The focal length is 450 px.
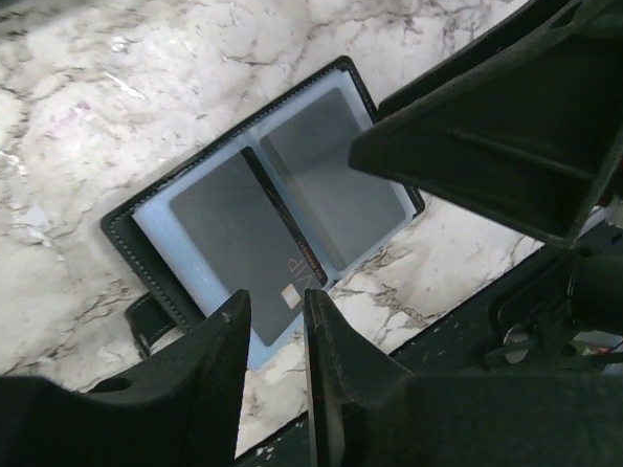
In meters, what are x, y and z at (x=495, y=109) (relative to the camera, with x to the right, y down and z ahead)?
(0.057, -0.039, 0.143)

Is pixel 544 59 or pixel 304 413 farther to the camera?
pixel 304 413

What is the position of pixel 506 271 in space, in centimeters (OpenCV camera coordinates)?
(14.5, 2.9, 34.2)

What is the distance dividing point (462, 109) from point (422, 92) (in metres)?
0.051

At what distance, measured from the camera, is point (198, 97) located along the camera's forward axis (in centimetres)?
21.9

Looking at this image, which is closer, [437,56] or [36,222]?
[36,222]

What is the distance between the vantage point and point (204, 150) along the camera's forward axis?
21.8 centimetres

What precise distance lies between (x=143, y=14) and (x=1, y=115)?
7.5cm

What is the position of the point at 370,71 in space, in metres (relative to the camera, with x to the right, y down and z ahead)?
(0.034, -0.094, 0.266)

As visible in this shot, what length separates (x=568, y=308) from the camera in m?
0.363

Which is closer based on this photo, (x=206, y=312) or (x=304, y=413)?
(x=206, y=312)

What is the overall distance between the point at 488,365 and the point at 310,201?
0.198m

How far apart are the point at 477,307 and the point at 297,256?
16.2 centimetres

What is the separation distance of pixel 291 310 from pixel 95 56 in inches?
5.90

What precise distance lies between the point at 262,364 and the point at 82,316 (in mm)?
91

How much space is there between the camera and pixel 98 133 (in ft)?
0.651

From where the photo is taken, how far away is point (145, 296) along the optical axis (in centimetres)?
21.2

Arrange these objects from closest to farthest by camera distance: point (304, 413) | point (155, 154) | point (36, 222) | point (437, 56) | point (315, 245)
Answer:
1. point (36, 222)
2. point (155, 154)
3. point (315, 245)
4. point (304, 413)
5. point (437, 56)

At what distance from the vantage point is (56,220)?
0.632 feet

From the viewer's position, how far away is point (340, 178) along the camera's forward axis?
9.72 inches

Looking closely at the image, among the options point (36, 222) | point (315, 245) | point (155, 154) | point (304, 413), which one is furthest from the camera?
point (304, 413)

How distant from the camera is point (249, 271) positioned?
22.2cm

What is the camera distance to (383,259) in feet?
0.927
